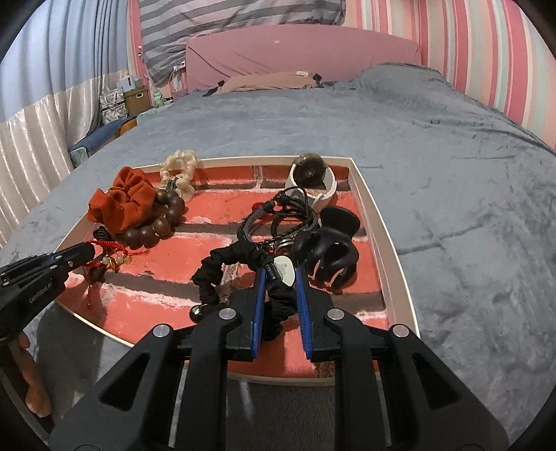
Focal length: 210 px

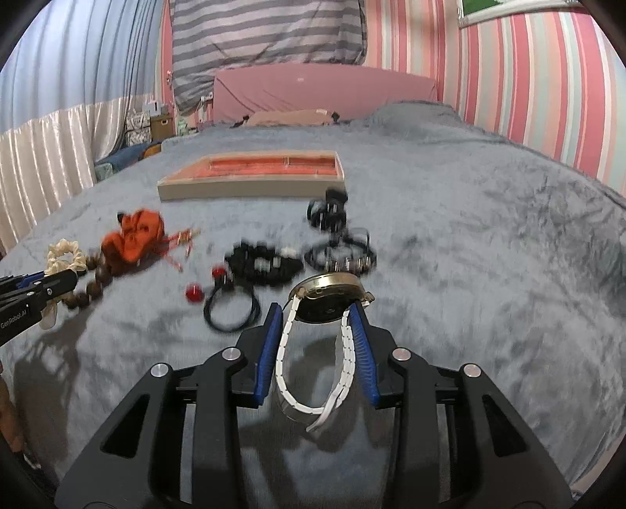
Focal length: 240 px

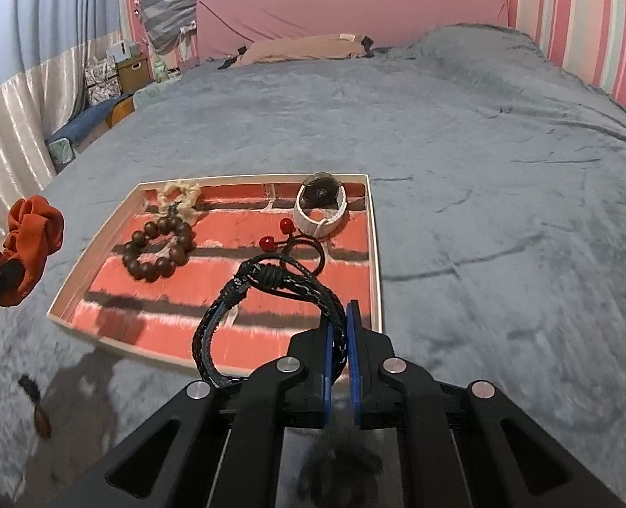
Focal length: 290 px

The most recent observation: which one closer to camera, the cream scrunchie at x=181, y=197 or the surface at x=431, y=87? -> The cream scrunchie at x=181, y=197
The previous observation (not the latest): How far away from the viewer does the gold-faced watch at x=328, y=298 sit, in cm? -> 12.3 cm
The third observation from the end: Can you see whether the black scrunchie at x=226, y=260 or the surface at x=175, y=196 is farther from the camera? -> The surface at x=175, y=196
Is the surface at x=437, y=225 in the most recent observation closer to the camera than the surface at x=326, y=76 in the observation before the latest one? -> Yes
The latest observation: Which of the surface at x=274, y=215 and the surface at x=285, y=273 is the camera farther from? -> The surface at x=274, y=215
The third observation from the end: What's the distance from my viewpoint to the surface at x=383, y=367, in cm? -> 5.7 cm
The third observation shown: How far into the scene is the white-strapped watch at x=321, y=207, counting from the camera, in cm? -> 33.8 cm
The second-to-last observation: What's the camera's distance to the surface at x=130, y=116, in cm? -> 147.9 cm
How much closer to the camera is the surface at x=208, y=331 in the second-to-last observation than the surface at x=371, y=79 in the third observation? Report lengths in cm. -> 62.5 cm
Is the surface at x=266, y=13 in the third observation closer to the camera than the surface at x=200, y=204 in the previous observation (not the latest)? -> No
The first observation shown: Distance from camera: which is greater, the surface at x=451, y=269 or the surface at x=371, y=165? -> The surface at x=371, y=165
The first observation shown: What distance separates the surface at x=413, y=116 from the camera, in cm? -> 56.8 cm
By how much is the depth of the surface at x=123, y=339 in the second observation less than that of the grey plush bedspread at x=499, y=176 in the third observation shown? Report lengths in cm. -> 22.3 cm
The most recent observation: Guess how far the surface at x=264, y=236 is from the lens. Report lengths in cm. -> 30.9 cm
